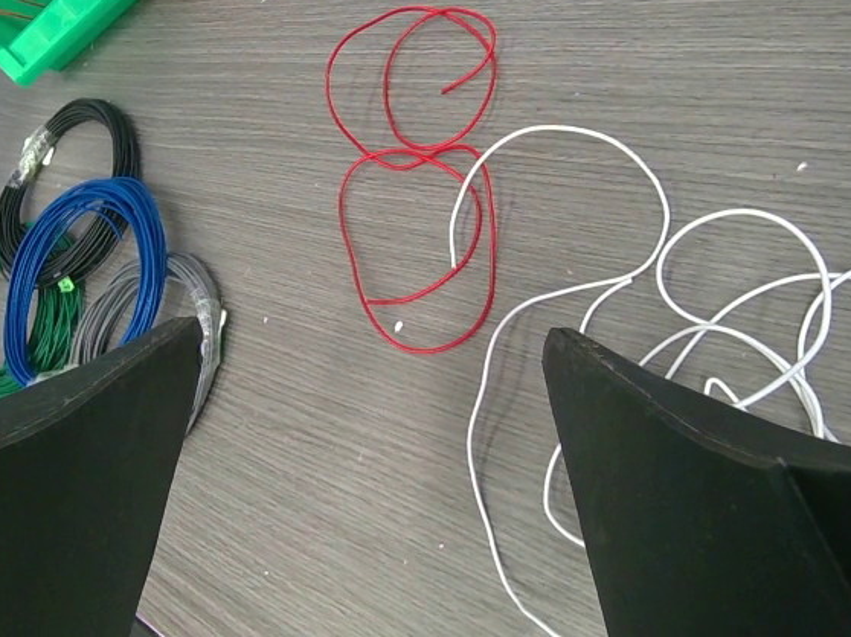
Query: Which side of the blue coil @ (125,195) are the gripper jaws on in the image, right or left?
Result: right
Query: Would a 9 in forward shift leave the gripper's fingertips beyond the blue coil @ (125,195)?
Result: Yes.
